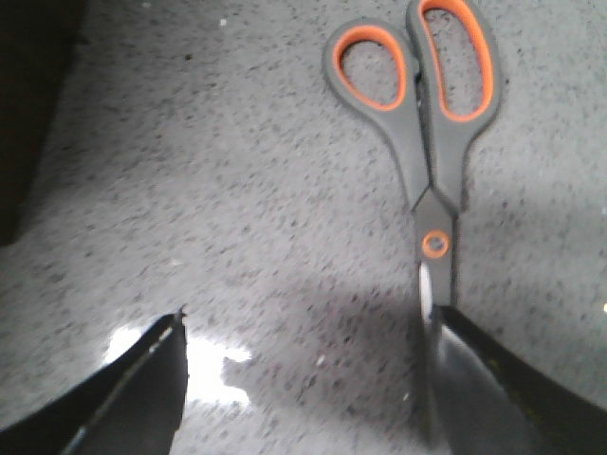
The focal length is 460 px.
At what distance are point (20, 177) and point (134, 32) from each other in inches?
3.53

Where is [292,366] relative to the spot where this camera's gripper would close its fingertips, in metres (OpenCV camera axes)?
(-0.007, 0.032, 0.084)

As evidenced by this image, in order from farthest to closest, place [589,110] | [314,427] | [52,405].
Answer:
[589,110] → [314,427] → [52,405]

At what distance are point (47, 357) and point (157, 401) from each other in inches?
5.84

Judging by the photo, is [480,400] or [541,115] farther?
[541,115]

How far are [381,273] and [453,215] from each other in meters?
0.04

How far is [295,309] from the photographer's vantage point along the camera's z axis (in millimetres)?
205

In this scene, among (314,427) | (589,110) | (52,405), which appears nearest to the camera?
(52,405)

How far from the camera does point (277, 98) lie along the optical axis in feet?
0.74

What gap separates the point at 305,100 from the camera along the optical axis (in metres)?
0.22

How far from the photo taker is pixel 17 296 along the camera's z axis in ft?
0.69

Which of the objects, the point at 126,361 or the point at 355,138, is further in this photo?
the point at 355,138

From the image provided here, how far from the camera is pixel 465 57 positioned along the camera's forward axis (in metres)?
0.22

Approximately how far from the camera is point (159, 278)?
0.691 ft

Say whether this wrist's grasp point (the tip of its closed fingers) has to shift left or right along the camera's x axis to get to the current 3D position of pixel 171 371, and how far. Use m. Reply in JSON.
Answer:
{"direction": "left", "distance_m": 0.028}

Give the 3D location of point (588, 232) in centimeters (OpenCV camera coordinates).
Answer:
(12.4, 0.7, 20.6)

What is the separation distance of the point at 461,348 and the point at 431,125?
5.37 inches

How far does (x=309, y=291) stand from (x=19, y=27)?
166 mm

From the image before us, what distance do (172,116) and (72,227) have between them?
6.9 cm

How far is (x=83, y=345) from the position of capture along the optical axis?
206 millimetres

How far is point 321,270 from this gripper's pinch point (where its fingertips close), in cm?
9.2

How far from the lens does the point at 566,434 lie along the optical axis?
0.07 meters

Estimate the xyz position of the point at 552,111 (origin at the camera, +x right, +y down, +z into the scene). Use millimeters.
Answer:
(114, -49, 218)

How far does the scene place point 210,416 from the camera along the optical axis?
0.20 m

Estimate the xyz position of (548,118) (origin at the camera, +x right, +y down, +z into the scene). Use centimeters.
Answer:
(11.2, -4.6, 21.7)

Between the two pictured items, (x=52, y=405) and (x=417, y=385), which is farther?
(x=417, y=385)

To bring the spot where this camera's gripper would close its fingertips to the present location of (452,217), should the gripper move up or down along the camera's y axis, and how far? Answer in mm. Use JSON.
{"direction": "up", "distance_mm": 32}
